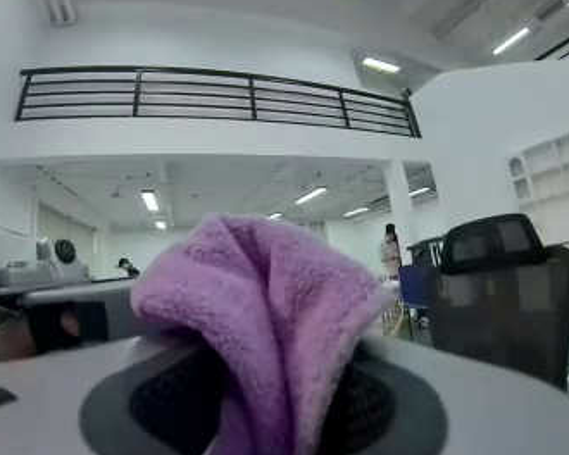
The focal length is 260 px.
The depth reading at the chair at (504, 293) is 2.2 ft.
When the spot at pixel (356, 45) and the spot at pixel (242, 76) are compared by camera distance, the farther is the spot at pixel (356, 45).
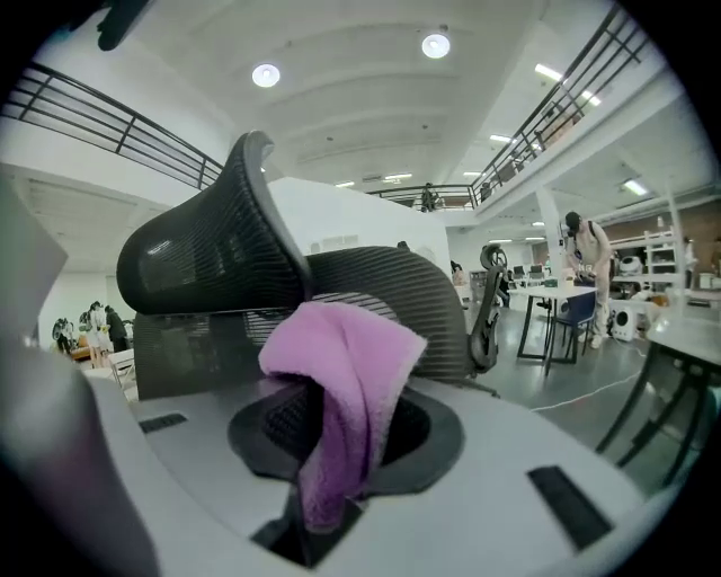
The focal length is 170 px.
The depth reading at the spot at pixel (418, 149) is 15.9 ft.
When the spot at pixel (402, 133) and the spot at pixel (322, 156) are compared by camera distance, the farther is the spot at pixel (322, 156).
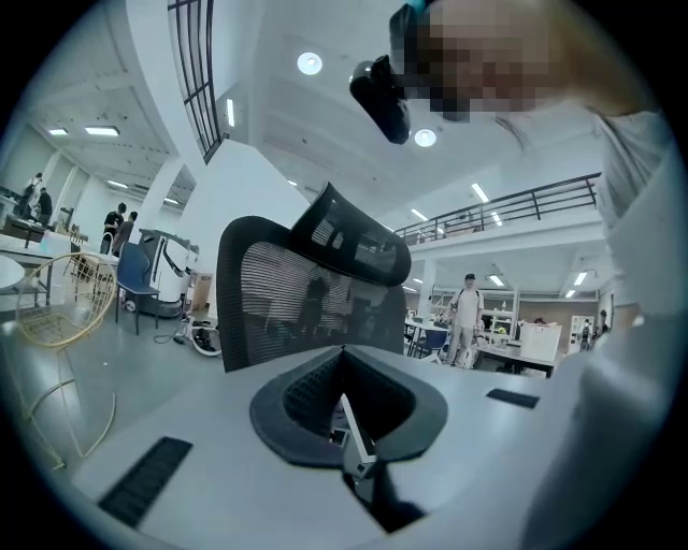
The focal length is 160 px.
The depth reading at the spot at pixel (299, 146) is 16.8 ft.
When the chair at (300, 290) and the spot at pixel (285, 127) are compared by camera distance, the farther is the spot at pixel (285, 127).
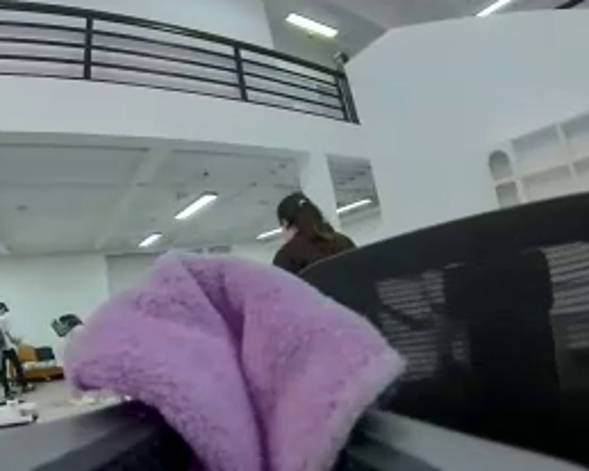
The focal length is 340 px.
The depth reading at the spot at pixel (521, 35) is 7.9 ft.
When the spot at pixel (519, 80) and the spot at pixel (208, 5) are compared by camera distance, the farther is the spot at pixel (208, 5).
